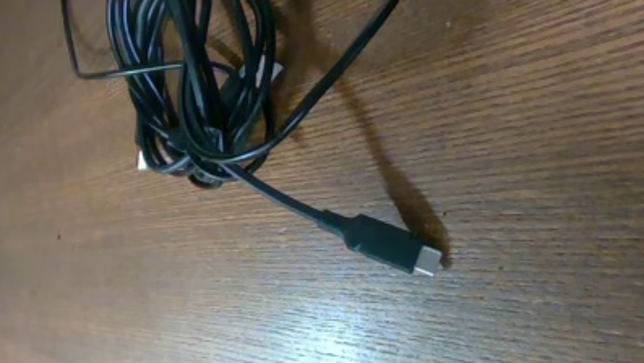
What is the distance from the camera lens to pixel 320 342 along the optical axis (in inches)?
8.18

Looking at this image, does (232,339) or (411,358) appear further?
(232,339)

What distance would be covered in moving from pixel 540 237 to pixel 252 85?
0.12 metres

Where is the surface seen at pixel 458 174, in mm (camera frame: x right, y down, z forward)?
(41, -2, 155)

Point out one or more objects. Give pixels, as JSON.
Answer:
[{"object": "cables", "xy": [201, 64]}]

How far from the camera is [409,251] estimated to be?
161 mm

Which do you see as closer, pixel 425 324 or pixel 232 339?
pixel 425 324

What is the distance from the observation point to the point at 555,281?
13.7 cm

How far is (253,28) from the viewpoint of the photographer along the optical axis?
0.713 ft

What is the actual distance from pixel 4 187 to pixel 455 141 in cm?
52.2

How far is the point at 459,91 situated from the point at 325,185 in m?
0.07

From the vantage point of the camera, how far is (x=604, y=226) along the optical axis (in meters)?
0.13

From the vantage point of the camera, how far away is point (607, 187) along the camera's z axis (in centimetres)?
12.5

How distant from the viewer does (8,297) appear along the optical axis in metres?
0.58

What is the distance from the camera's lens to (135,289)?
0.33m

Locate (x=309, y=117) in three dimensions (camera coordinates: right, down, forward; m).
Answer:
(-0.005, -0.024, 0.200)

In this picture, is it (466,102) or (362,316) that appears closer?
(466,102)

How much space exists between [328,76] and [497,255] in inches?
3.10
